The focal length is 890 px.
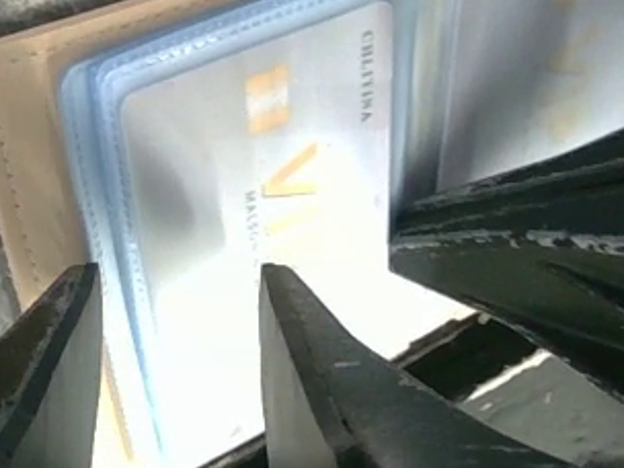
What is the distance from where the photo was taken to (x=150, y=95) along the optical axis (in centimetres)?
14.0

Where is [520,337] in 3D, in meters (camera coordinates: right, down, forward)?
(0.057, 0.029, 0.263)

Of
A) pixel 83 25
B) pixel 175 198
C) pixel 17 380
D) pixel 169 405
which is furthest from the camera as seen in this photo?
pixel 169 405

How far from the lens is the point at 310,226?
6.88 inches

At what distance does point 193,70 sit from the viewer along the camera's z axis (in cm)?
14.2

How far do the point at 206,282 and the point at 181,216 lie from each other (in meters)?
0.017

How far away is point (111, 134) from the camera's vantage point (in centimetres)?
14.0

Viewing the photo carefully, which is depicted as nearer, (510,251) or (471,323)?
(510,251)

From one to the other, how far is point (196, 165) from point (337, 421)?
0.247 feet

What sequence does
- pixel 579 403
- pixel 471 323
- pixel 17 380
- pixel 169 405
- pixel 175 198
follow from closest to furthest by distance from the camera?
pixel 17 380
pixel 175 198
pixel 169 405
pixel 471 323
pixel 579 403

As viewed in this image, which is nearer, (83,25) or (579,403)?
(83,25)

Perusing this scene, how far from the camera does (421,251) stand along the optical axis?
0.184 meters

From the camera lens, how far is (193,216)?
157 millimetres

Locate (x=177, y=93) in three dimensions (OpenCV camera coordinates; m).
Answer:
(-0.022, -0.023, 0.142)

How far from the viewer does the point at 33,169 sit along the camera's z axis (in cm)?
14.0

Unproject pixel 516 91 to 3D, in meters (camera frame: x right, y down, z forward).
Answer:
(0.041, -0.030, 0.189)

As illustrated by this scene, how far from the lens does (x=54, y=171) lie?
0.141 metres

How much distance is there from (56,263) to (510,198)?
3.31 inches

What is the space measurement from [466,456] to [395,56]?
0.338ft

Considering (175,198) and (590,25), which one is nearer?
(175,198)

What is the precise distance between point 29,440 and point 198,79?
3.05 inches

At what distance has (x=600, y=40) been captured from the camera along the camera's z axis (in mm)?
194

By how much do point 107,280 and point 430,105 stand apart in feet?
0.237
